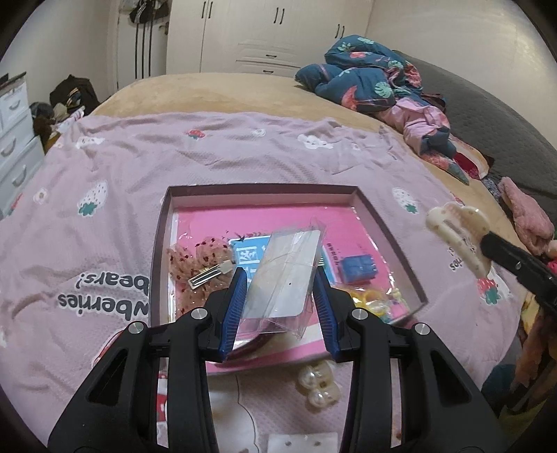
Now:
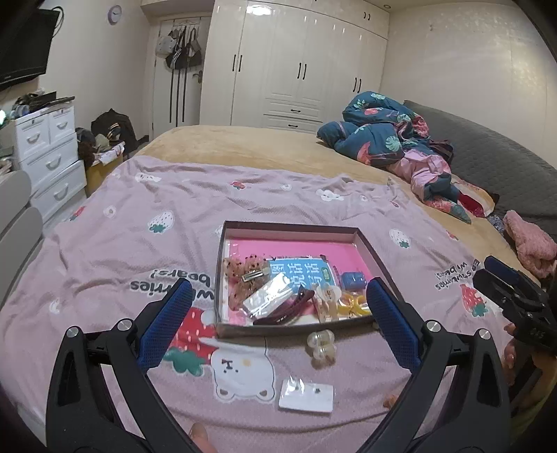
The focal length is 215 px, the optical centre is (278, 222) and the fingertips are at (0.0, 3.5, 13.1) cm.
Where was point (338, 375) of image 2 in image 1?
[344, 415]
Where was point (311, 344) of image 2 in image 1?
[305, 384]
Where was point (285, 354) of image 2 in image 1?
[268, 397]
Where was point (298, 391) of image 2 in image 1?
[290, 447]
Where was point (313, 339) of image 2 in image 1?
[308, 377]
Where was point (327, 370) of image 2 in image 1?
[329, 412]
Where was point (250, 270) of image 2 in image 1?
[201, 269]
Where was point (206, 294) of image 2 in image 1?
[145, 309]
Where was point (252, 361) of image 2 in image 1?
[221, 413]
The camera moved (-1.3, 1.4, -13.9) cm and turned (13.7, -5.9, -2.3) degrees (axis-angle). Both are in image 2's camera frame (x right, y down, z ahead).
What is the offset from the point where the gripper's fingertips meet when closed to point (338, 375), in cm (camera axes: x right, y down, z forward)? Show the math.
Match in image 1: (344, 415)
Lens distortion: too large to triangulate
Estimated depth: about 22.0 cm
Right of the camera: about 7.9 cm
Down from the camera: about 20.1 cm
Offset = (right, down, depth) - fingertips = (7.9, 20.1, 22.0) - (0.0, 3.5, 13.1) = (7.9, 16.6, 8.9) cm
If I closed now, would that point be between the fingertips? no
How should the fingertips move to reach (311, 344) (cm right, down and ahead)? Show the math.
Match in image 1: (305, 384)
Lens distortion: too large to triangulate
Estimated depth: about 24.5 cm
Right of the camera: about 4.3 cm
Down from the camera: about 16.0 cm
Offset = (right, down, depth) - fingertips = (4.3, 16.0, 24.5) - (0.0, 3.5, 13.1) = (4.3, 12.5, 11.4) cm
If I closed now, would that point be between the fingertips? no
